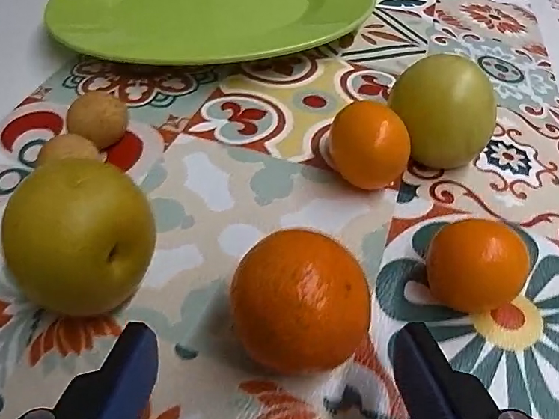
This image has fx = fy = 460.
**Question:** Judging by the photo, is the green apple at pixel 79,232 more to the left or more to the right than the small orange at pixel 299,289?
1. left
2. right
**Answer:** 1

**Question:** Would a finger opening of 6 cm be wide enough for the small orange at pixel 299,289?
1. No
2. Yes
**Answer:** 2

